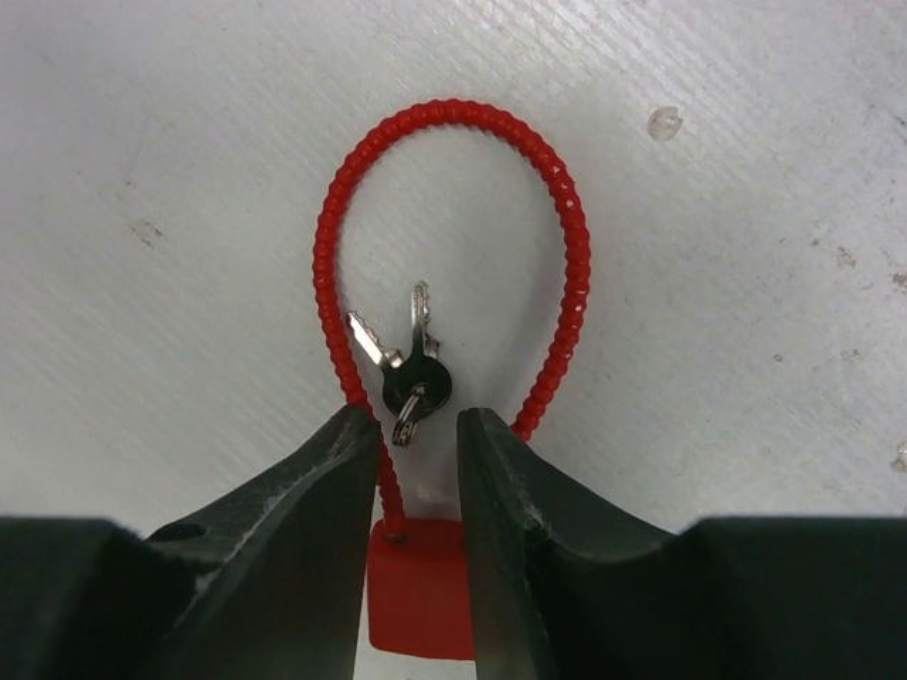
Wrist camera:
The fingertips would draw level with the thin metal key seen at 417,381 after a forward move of 0.8 cm.
